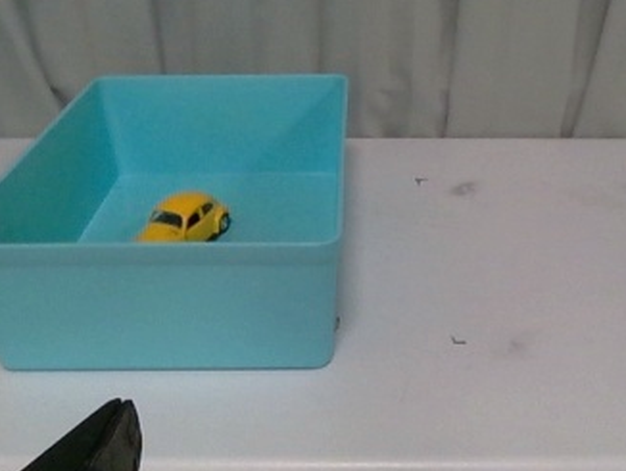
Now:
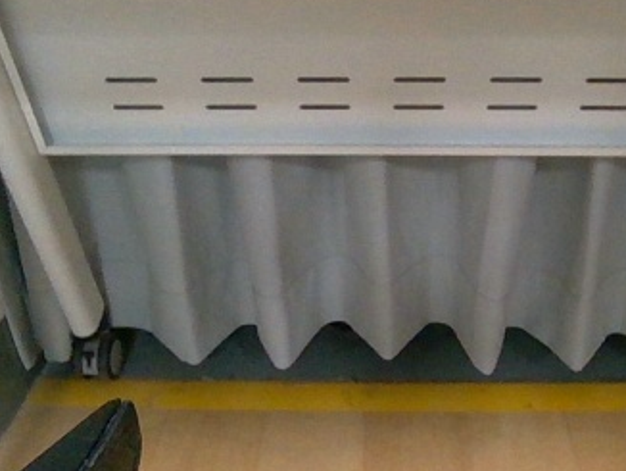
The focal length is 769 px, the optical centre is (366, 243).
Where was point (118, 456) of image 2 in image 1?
on the gripper
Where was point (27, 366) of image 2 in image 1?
hidden
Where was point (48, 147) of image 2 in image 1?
hidden
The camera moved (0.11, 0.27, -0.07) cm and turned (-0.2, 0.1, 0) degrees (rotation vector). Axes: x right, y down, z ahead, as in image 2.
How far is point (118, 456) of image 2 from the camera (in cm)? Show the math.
Same point in image 1: it moves with the camera, so can't triangulate
Estimated depth: about 9.2 cm
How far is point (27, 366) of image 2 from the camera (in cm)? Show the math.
Same point in image 1: hidden, so can't triangulate
Estimated depth: about 92.9 cm
